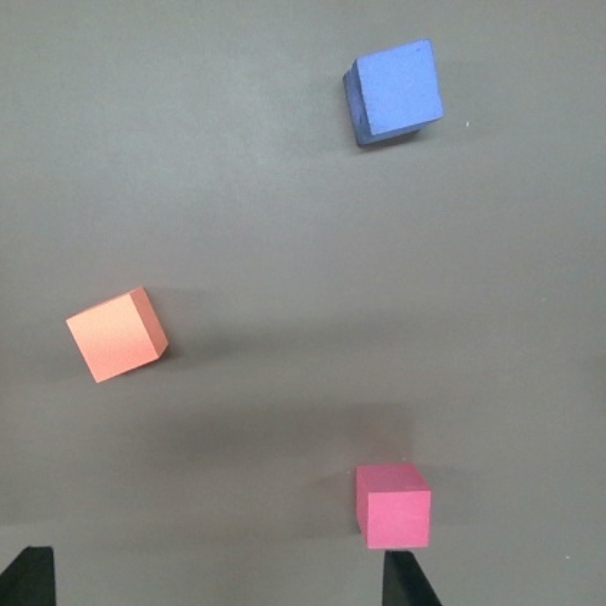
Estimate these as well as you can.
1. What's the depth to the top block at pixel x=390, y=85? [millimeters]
426 millimeters
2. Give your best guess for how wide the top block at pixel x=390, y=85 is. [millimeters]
71 millimeters
